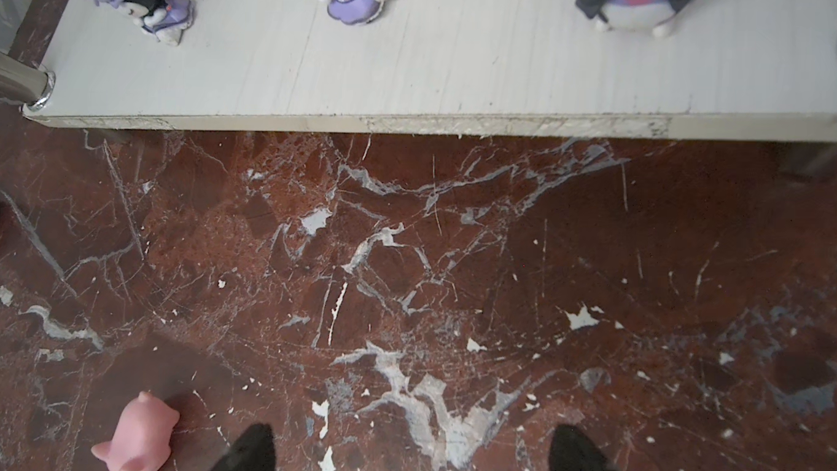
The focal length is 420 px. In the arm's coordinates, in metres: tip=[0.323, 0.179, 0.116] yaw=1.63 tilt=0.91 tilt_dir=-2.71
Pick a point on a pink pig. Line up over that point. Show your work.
Pink pig: pixel (137, 451)
Spot straight below the gripper: (502, 410)
Gap right in the image ≈ -0.204 m
Gap up in the image ≈ -0.023 m
Image right, in the arm's axes = (cos(yaw), sin(yaw)) = (cos(1.63), sin(1.63)) = (-0.059, 0.998)
Image up, in the arm's axes = (-sin(yaw), cos(yaw)) = (-0.998, -0.059)
Move = gap right · image right + gap up · image up = -0.204 · (-0.059, 0.998) + (-0.023) · (-0.998, -0.059) = (0.035, -0.202) m
Target = tip + move = (0.323, 0.179) + (0.035, -0.202) = (0.358, -0.023) m
Length of the move = √(0.035² + (-0.202)²) = 0.205 m
Already lined up (within 0.02 m)? 0.205 ≥ 0.02, so no
